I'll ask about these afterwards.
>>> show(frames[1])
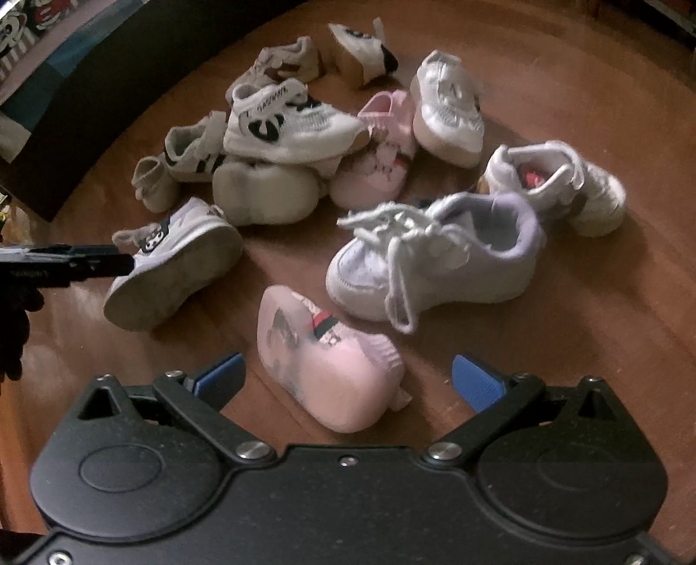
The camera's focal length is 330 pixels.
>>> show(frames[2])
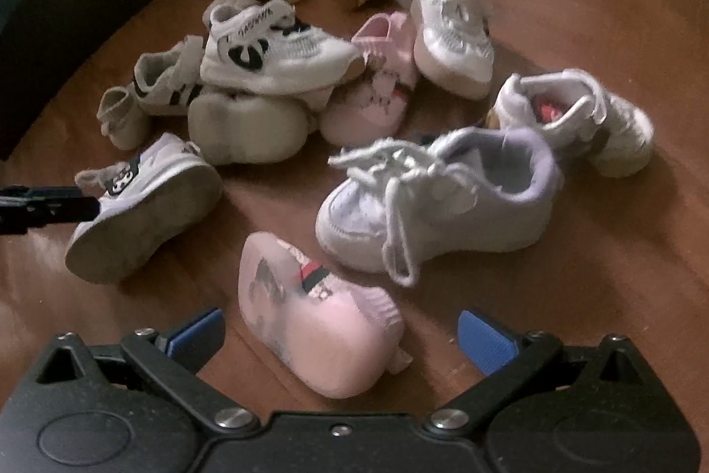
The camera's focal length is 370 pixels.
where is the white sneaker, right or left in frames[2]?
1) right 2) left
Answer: 1)
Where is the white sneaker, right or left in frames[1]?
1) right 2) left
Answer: 1)
